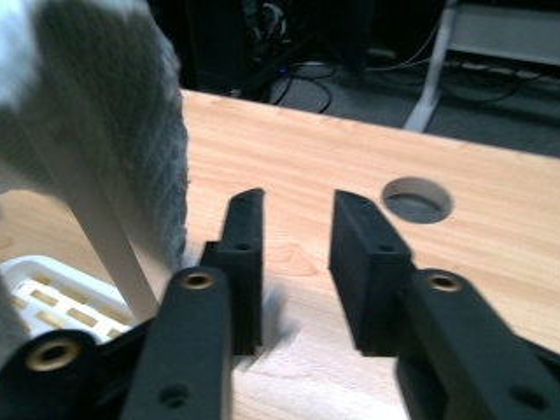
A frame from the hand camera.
Of the point at x=74, y=401 and the point at x=510, y=116, the one nearer the lens is the point at x=74, y=401.
Looking through the camera, the point at x=314, y=312 is about 21.9 centimetres away.
The Euclidean distance from the point at x=161, y=312 to the point at x=226, y=196 measures 23.2 centimetres.
Of the point at x=161, y=312 and the point at x=226, y=196, the lower depth value goes to the point at x=161, y=312.
Comparing how far the point at x=380, y=188 and the point at x=268, y=266 are from the camera, the nearer is the point at x=268, y=266.
